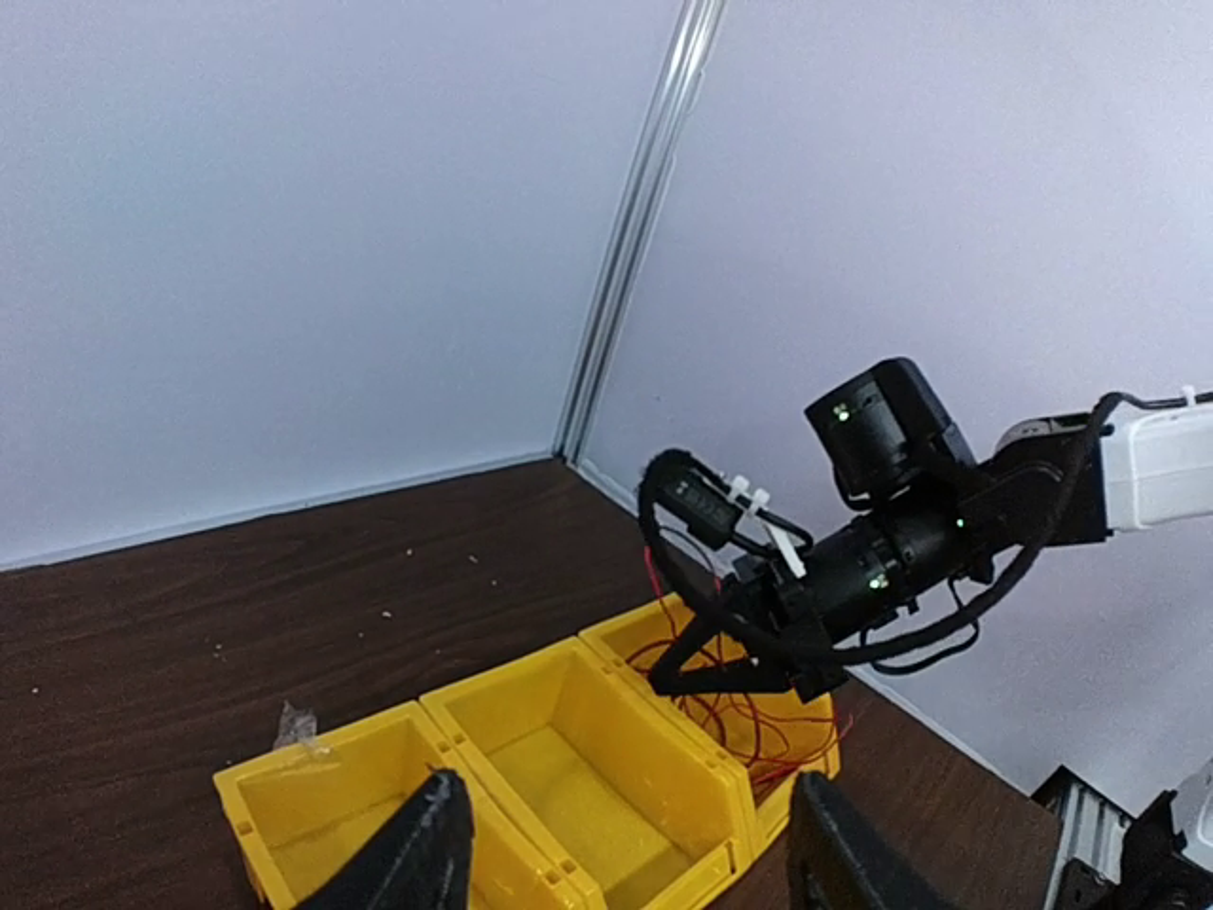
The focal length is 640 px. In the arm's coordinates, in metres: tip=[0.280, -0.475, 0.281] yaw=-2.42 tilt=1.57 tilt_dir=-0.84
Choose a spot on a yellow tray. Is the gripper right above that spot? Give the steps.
Yellow tray: pixel (641, 816)
Going straight down, the gripper lands: below the image
Error right in the image ≈ 0.082 m
Error up in the image ≈ 0.186 m
Image right, in the arm's axes = (cos(yaw), sin(yaw)) = (cos(-2.42), sin(-2.42)) = (-0.751, -0.661)
Image up, in the arm's axes = (-sin(yaw), cos(yaw)) = (0.661, -0.751)
Move = error right * image right + error up * image up = 0.082 * (-0.751, -0.661) + 0.186 * (0.661, -0.751) = (0.061, -0.194) m
Goal = tip + move = (0.280, -0.475) + (0.061, -0.194) = (0.341, -0.669) m
Distance to move = sqrt(0.061^2 + (-0.194)^2) = 0.203 m
Lined up (within 0.02 m)? 0.203 >= 0.02, so no
